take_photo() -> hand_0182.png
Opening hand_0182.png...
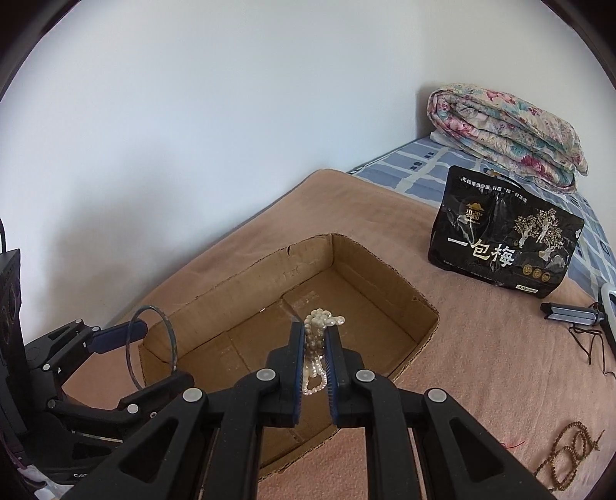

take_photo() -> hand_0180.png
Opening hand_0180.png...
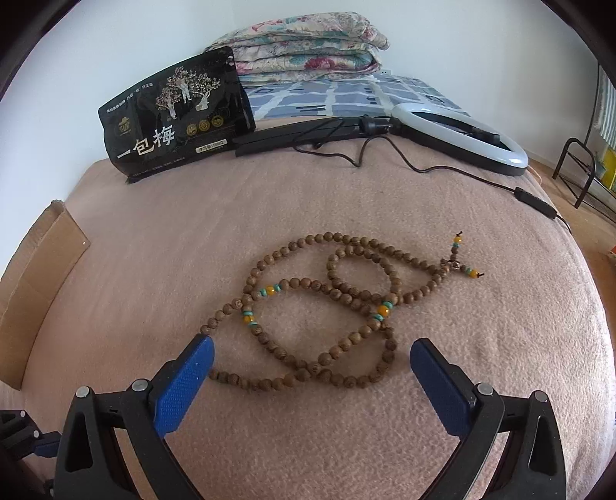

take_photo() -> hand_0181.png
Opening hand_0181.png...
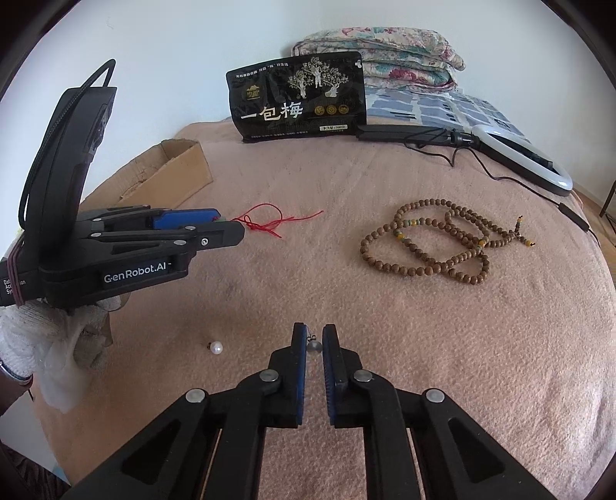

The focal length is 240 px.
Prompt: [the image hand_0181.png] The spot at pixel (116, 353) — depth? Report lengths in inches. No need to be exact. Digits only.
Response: 6

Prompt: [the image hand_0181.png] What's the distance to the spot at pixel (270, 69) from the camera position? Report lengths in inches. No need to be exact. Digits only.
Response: 11

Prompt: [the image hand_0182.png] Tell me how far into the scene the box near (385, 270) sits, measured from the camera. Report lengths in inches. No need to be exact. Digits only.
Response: 9

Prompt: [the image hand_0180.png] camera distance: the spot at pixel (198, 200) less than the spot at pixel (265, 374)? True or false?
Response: false

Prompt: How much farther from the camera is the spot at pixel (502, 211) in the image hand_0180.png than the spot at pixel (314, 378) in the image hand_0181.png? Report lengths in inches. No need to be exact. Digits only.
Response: 2

